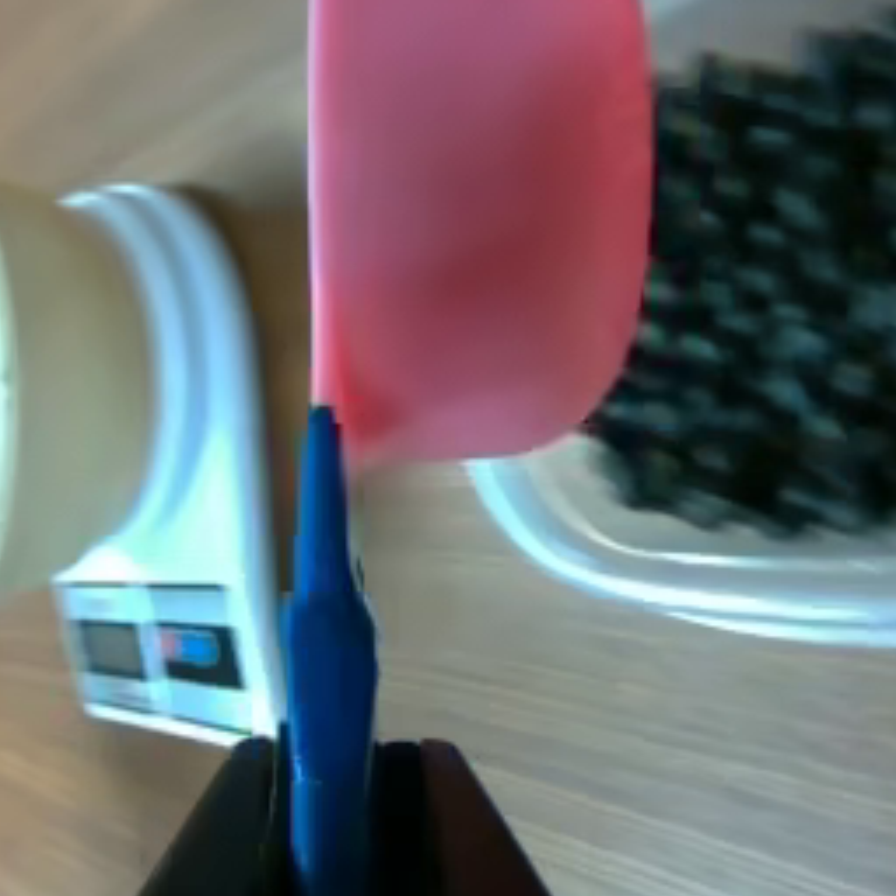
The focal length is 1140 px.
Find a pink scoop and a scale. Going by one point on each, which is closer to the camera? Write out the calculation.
Pink scoop: at (477, 15), depth ≈ 12.7 cm
Scale: at (166, 596), depth ≈ 43.8 cm
Depths: 12.7 < 43.8
Answer: pink scoop
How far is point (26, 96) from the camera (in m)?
0.583
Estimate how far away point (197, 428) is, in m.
0.407
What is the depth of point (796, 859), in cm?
26.0
